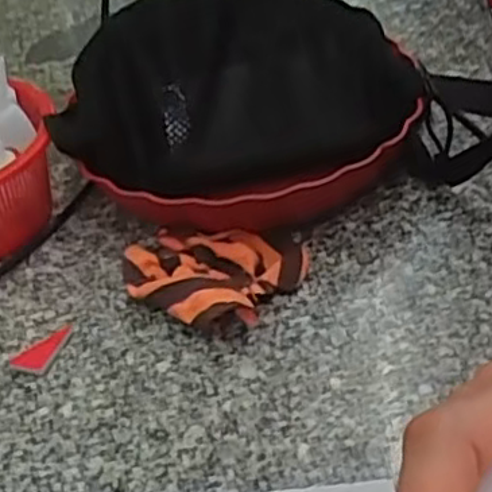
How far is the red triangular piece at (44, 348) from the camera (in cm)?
48.7
